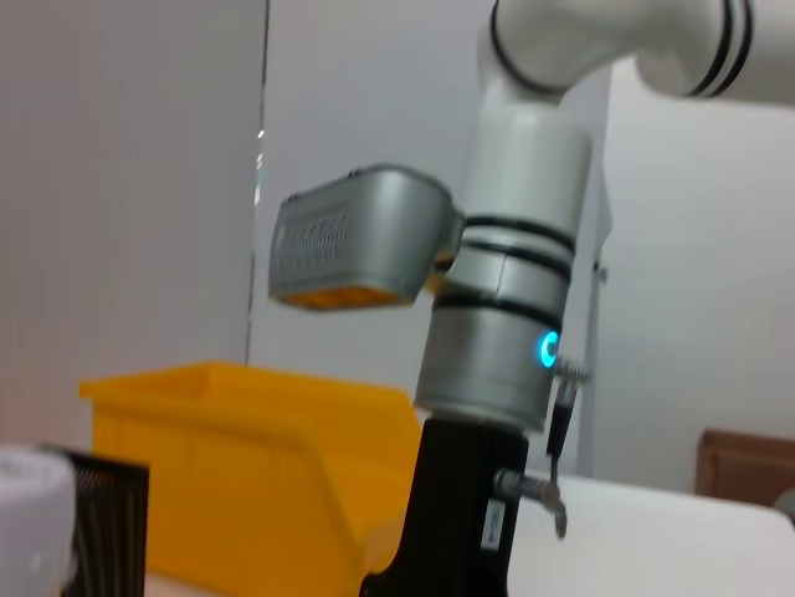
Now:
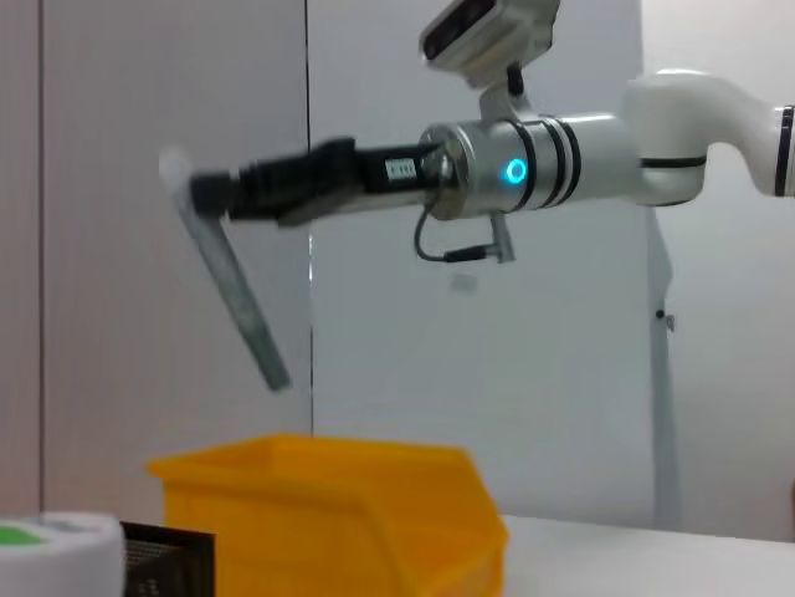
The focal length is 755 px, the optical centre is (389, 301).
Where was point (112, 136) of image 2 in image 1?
out of view
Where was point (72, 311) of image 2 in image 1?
[21, 166]
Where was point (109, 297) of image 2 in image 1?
[62, 156]
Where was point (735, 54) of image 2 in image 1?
out of view
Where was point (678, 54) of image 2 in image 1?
out of view
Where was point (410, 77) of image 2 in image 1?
out of view
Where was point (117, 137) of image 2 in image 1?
out of view
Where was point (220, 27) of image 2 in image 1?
out of view
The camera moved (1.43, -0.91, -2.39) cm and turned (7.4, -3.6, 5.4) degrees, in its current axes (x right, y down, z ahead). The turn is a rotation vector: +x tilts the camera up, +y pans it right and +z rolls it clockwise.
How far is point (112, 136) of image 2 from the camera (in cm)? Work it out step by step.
Same point in image 1: out of view, so can't triangulate
Depth by eye ≈ 69.4 cm
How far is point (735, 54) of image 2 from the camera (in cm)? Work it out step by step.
Same point in image 1: out of view, so can't triangulate
Depth by eye ≈ 198.8 cm
